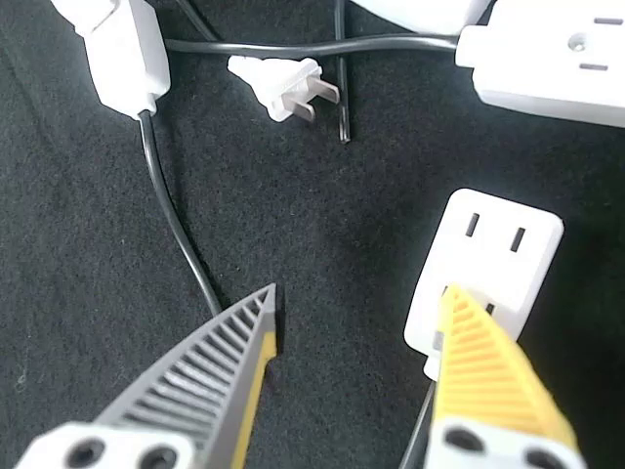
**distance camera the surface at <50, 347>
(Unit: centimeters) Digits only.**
17.2

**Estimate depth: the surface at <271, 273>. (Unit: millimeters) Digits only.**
135

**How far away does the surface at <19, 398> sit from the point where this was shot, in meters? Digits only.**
0.179

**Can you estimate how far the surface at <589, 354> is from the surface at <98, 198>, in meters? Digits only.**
0.162

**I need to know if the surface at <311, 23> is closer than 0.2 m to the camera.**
yes

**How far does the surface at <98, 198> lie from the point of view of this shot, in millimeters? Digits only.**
164

